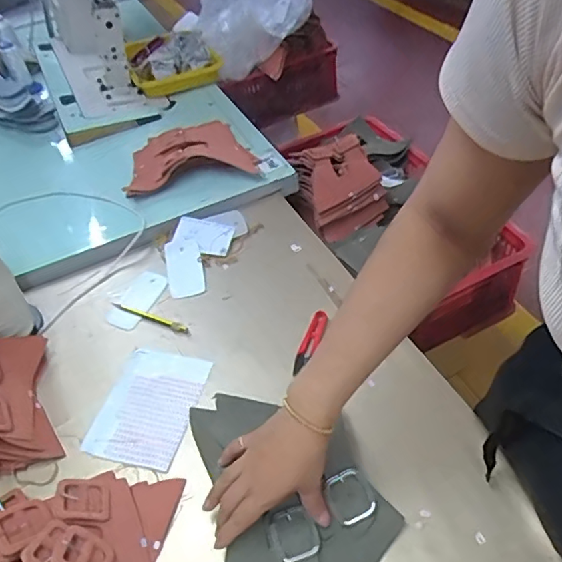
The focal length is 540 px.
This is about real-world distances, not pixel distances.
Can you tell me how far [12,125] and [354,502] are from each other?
3.139 ft

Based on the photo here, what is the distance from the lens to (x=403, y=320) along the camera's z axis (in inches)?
17.84

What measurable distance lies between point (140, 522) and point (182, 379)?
0.177 m

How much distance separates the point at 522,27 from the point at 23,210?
34.18 inches

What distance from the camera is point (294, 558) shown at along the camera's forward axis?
0.499 meters

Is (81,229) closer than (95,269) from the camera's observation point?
No

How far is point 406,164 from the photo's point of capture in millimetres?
1226

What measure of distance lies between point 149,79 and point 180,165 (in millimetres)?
323

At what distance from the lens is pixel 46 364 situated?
0.700 meters

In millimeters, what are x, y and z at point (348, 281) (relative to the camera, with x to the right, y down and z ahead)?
(94, 0, 745)

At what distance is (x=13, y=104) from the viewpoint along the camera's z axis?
1.034 m

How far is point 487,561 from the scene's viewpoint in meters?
0.507

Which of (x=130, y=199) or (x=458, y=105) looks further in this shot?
(x=130, y=199)

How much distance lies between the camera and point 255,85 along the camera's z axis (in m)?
1.596

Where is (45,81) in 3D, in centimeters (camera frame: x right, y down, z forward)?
(-55.9, -47.3, 127.2)

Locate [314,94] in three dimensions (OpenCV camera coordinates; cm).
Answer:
(10.7, -59.3, 170.3)

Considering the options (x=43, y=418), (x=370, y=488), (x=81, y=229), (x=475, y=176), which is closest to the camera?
(x=475, y=176)

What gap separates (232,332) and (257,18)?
118.2cm

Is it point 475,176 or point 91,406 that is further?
point 91,406

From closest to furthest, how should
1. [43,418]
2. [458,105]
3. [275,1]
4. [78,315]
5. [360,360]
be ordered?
[458,105], [360,360], [43,418], [78,315], [275,1]

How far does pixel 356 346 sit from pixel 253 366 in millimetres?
250

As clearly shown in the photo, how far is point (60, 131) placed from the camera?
42.19 inches

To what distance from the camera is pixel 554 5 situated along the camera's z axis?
0.225 metres
